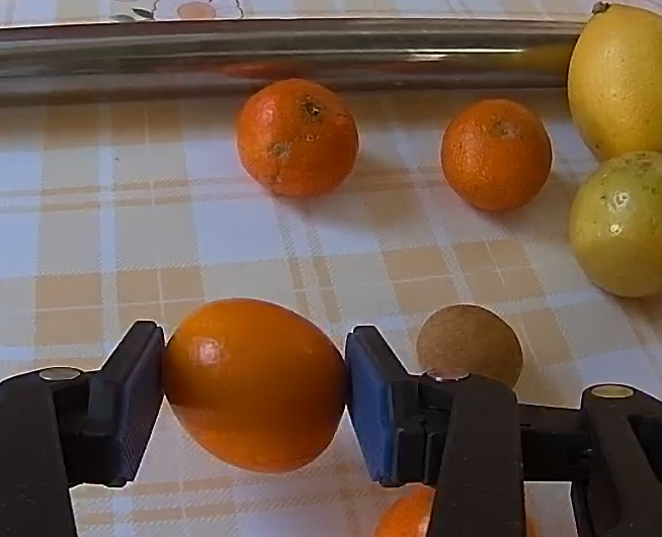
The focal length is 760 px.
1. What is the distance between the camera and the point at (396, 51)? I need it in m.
About 0.264 meters.
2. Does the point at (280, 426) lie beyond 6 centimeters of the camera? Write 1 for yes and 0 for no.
1
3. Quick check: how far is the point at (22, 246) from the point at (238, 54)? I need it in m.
About 0.099 meters.
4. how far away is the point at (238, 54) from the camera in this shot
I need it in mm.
About 253 millimeters.
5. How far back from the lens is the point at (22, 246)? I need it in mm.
About 213 millimeters.
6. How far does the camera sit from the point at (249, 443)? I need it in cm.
About 13.6 centimeters.
